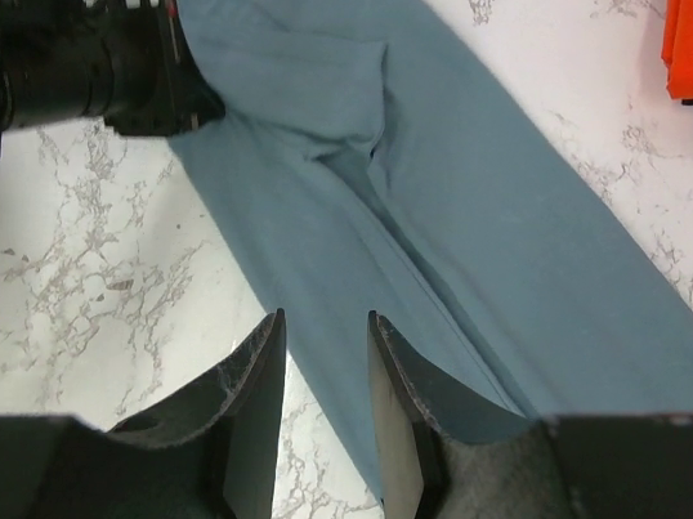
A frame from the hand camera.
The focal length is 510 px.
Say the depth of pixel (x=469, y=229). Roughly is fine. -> 38 cm
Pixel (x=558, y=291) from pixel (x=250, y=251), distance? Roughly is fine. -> 23 cm
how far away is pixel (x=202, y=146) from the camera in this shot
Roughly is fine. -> 43 cm
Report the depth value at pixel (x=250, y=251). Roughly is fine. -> 40 cm
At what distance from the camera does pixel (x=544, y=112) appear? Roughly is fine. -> 39 cm
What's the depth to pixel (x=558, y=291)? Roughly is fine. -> 36 cm
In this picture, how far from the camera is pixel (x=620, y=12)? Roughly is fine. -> 39 cm
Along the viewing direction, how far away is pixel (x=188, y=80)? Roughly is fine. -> 38 cm
